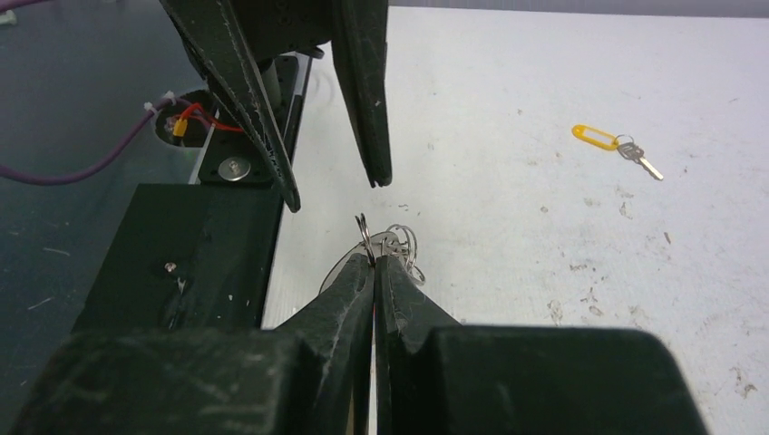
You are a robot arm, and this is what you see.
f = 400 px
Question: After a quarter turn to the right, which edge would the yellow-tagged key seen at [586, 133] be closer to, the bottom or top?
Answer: bottom

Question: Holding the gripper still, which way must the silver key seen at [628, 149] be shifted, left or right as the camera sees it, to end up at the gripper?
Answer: left

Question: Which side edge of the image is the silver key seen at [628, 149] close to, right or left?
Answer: right

